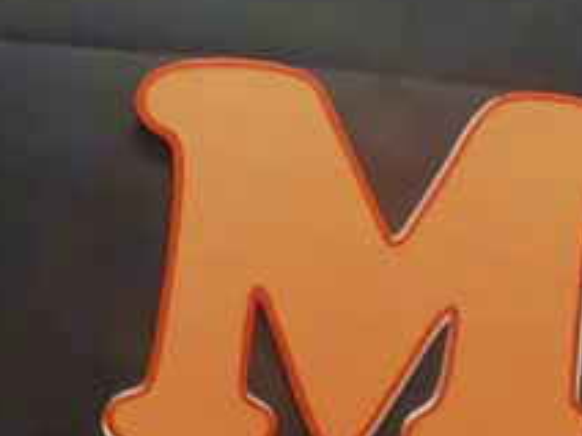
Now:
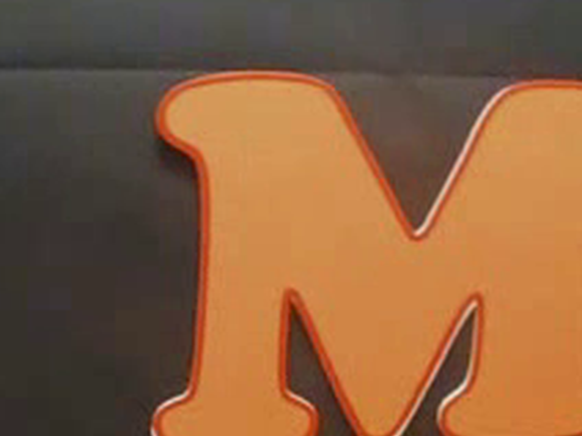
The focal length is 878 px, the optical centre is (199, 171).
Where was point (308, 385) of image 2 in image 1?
[270, 388]
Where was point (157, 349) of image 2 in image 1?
[116, 339]
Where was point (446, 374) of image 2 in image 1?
[414, 388]
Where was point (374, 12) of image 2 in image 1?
[370, 12]
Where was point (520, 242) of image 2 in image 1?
[500, 257]
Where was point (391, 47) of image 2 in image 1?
[384, 49]
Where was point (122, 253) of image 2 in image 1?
[88, 237]
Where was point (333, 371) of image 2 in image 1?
[297, 376]
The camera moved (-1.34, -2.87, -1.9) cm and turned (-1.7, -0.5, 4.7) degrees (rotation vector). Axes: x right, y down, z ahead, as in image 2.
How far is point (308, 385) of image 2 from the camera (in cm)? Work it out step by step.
Same point in image 1: (270, 388)
Lens distortion: too large to triangulate
Estimated depth ≈ 66.1 cm
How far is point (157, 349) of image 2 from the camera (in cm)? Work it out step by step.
Same point in image 1: (116, 339)
Lens distortion: too large to triangulate
Estimated depth ≈ 67.3 cm
